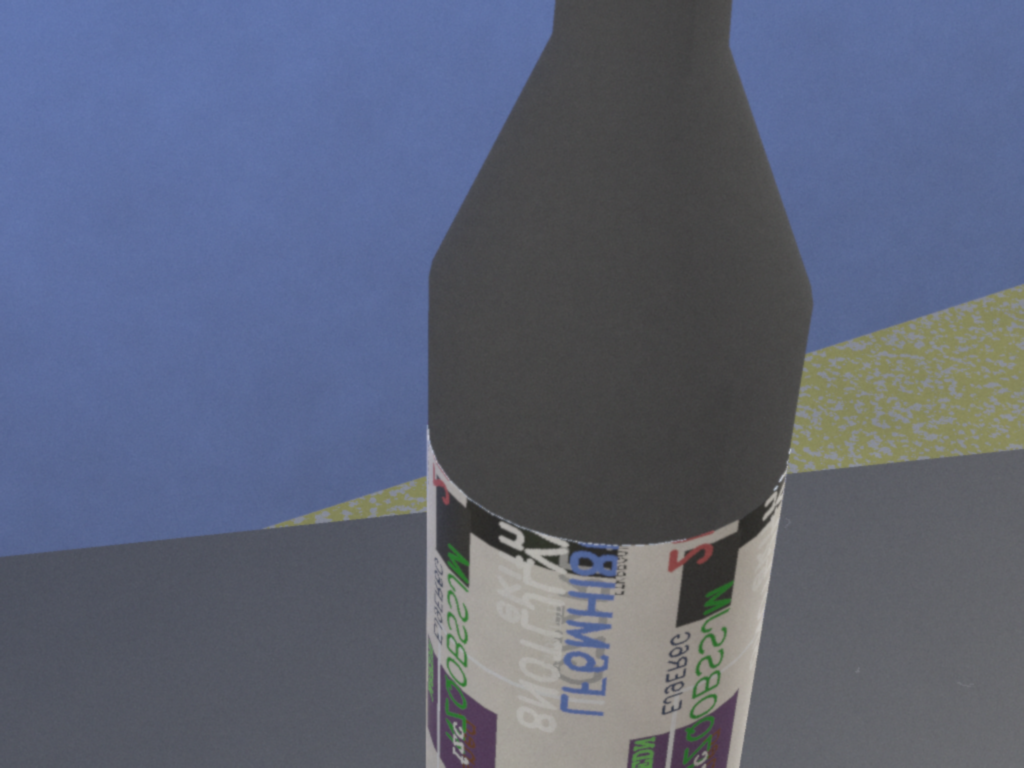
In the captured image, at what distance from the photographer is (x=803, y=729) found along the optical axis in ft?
1.59

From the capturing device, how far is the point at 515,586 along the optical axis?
1.092 ft

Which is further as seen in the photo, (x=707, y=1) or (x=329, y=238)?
(x=329, y=238)

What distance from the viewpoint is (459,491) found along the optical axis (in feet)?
1.09

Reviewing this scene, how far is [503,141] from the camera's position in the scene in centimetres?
30.9

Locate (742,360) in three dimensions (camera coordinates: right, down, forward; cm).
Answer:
(4.2, -0.4, 30.4)

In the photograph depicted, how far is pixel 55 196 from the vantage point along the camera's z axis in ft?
2.50

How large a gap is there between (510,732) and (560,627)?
0.117 feet

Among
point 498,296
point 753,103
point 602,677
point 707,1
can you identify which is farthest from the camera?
point 753,103

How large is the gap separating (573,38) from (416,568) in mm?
277

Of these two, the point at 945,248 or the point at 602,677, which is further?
the point at 945,248

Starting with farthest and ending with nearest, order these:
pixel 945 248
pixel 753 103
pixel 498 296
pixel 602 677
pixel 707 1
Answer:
1. pixel 945 248
2. pixel 753 103
3. pixel 602 677
4. pixel 498 296
5. pixel 707 1

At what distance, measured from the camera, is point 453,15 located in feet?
2.69

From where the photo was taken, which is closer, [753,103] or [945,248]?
[753,103]

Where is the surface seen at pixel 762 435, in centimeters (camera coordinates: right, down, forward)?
(4.8, 1.0, 31.9)

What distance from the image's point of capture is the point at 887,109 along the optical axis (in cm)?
101.1

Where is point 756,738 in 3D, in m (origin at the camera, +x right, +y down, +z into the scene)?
(0.071, 0.102, 0.482)

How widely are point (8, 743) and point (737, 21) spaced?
59.7cm

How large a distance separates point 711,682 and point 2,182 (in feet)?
1.64

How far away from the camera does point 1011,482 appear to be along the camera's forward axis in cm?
58.4

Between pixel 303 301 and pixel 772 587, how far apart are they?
1.298 ft

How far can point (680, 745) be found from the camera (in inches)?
14.11

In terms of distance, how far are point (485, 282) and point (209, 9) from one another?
487 mm
